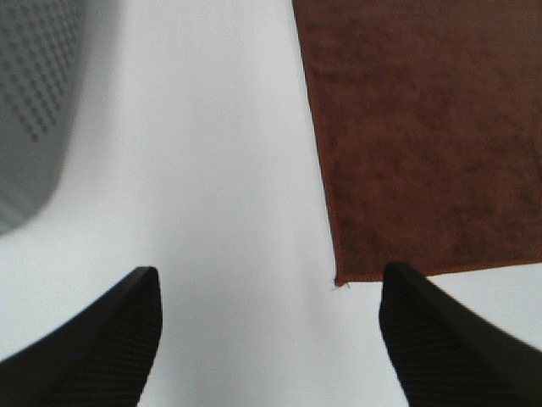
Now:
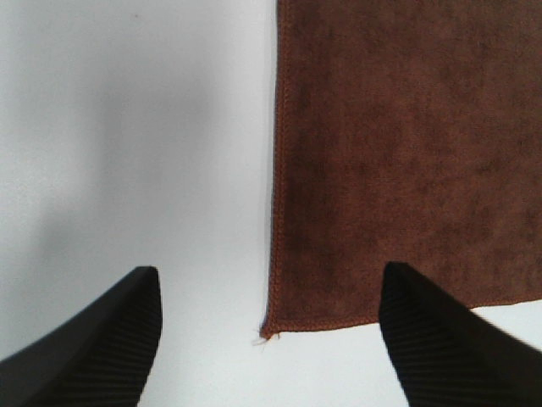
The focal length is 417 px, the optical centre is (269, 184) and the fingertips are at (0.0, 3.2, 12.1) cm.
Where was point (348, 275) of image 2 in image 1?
[388, 243]
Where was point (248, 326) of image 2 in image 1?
[326, 279]
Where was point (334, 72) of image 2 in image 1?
[348, 126]
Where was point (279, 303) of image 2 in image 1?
[343, 261]
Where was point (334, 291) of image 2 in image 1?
[381, 254]
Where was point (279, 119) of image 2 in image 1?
[320, 155]
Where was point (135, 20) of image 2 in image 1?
[237, 121]
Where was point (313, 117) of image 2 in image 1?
[341, 151]
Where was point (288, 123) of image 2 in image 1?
[326, 156]
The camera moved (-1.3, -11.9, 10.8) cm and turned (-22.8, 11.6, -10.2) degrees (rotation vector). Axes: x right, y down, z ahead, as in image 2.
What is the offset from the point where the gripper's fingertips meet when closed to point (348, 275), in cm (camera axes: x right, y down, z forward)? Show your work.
Same point in image 1: (388, 243)
Lens distortion: small
Without the rotation = (388, 243) rotated by (22.8, -11.6, 10.2) degrees = (304, 88)
Parallax in y = 88 - 275 = -187 px
Pixels from centre = 88 - 184 = -96 px
Depth = (focal length · move down - pixels from centre · move ahead) / parallax = (417 · (-11.9) - (-96) · 10.8) / (-187) = (-4962.3 - (-1036.8)) / (-187) = -3925.5 / (-187) = 21.0 cm
Right of the camera = (x - centre x) · depth / focal length = (348 - 269) · 21.0 / 417 = 4.0 cm
Down from the camera = (y - centre y) · depth / focal length = (275 - 184) · 21.0 / 417 = 4.6 cm
From the fingertips = (right, down, depth) - fingertips = (4.0, 4.6, 21.0) - (0.0, 3.2, 12.1) = (4.0, 1.4, 8.9) cm
Is that point where the fingertips would close? no
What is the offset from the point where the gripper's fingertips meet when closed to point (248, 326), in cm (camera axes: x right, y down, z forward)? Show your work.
Same point in image 1: (326, 279)
Lens distortion: small
Without the rotation = (326, 279) rotated by (22.8, -11.6, 10.2) degrees = (238, 112)
Parallax in y = 112 - 326 = -214 px
Pixels from centre = 112 - 184 = -72 px
Depth = (focal length · move down - pixels from centre · move ahead) / parallax = (417 · (-11.9) - (-72) · 10.8) / (-214) = (-4962.3 - (-777.6)) / (-214) = -4184.7 / (-214) = 19.6 cm
Right of the camera = (x - centre x) · depth / focal length = (248 - 269) · 19.6 / 417 = -1.0 cm
Down from the camera = (y - centre y) · depth / focal length = (326 - 184) · 19.6 / 417 = 6.7 cm
From the fingertips = (right, down, depth) - fingertips = (-1.0, 6.7, 19.6) - (0.0, 3.2, 12.1) = (-1.0, 3.5, 7.5) cm
Is that point where the fingertips would close? no
